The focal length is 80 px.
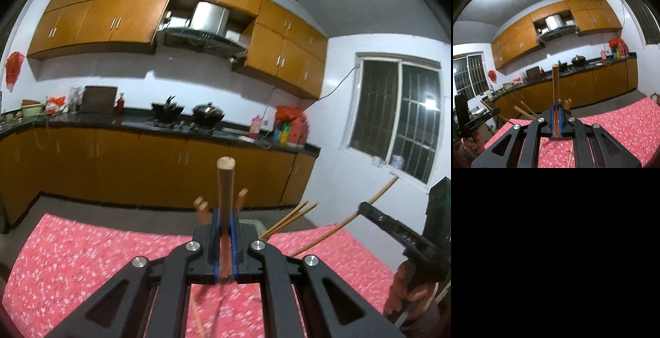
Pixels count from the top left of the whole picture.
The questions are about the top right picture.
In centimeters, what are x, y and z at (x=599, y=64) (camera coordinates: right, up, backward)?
(75.1, 33.1, -121.9)

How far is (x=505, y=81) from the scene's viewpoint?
225.8 centimetres

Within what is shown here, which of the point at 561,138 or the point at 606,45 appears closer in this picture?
the point at 561,138

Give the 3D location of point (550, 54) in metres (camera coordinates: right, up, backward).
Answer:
(-0.141, 0.736, -1.871)

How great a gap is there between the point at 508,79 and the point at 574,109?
2208 millimetres

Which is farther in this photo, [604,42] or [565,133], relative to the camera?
[604,42]

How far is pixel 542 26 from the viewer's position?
5.485 feet

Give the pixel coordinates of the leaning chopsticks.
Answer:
[523, 112]

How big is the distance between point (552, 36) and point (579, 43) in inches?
26.01

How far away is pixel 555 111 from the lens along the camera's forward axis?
0.354ft

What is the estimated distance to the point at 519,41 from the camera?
1540mm

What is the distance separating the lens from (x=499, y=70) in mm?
2068

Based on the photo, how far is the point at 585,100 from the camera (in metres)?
1.446

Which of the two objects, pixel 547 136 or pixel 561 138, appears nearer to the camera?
pixel 547 136

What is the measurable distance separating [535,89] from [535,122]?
1552mm

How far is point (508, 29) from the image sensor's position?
1.483 metres

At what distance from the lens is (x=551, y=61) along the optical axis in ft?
6.287

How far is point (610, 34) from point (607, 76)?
124.6 cm
